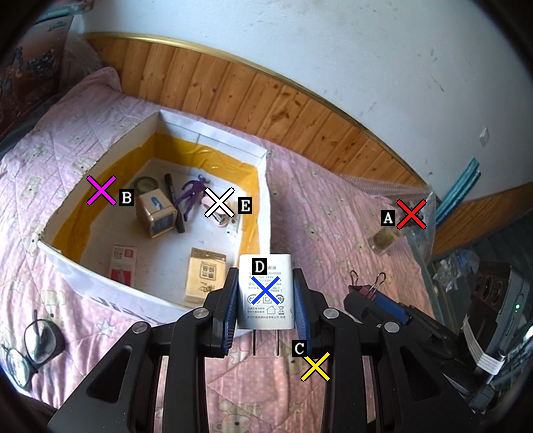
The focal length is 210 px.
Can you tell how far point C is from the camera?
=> about 26.1 cm
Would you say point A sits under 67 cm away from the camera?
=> yes
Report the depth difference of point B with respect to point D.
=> about 10.3 cm
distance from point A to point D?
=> about 53.8 cm
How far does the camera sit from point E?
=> about 33.9 cm
